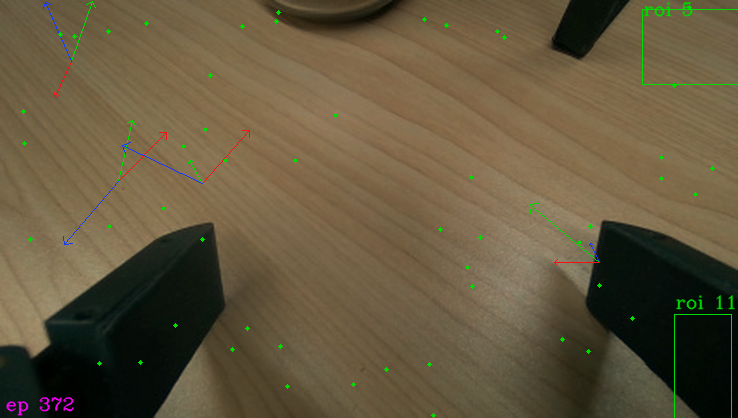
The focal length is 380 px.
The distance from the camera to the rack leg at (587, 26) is 12.6 cm.
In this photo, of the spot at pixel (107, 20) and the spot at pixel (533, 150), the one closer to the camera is the spot at pixel (533, 150).
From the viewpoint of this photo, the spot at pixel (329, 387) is 8.7 cm away.
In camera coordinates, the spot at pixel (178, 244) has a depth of 6.9 cm.
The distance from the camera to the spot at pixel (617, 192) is 11.3 cm.
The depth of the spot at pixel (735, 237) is 10.6 cm.
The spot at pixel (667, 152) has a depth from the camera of 11.9 cm.
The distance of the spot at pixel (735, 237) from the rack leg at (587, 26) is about 7.8 cm.
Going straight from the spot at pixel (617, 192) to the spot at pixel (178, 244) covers 11.8 cm.
